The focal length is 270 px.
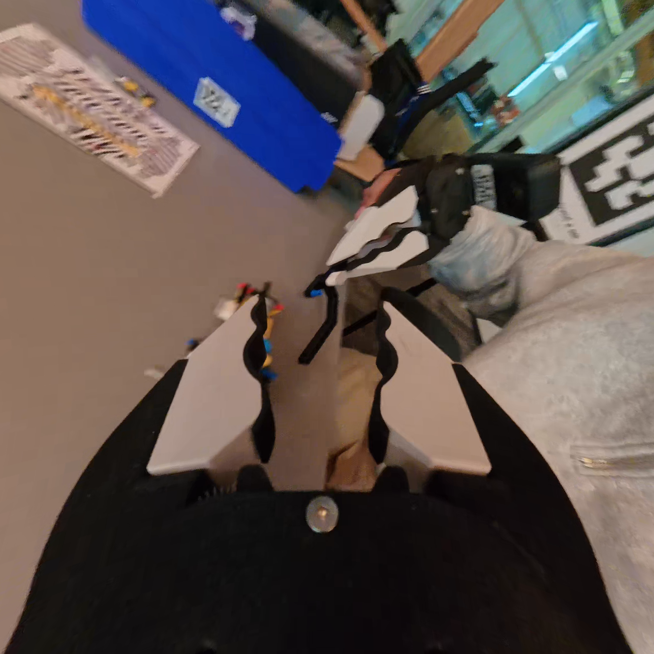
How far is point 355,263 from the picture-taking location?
0.834ft

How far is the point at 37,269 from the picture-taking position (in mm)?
175

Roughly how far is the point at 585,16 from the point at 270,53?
20.391ft

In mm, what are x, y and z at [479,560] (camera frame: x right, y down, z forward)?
(25, 38, 45)

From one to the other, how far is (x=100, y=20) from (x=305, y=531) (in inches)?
18.24

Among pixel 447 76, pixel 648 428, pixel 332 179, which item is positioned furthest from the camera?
pixel 447 76

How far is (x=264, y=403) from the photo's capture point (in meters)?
0.076

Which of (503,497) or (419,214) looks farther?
(419,214)

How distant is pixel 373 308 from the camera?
1.698m

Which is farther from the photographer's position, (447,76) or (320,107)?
(447,76)

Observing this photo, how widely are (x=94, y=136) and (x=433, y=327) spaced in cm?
49.7

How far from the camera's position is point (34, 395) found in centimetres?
15.1

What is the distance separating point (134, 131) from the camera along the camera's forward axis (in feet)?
0.869

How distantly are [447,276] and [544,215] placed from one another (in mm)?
213

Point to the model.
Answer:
(269, 339)

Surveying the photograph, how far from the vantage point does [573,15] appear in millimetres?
3700

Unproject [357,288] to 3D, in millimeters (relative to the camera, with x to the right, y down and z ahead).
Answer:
(184, -234, 1675)

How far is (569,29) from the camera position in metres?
3.775
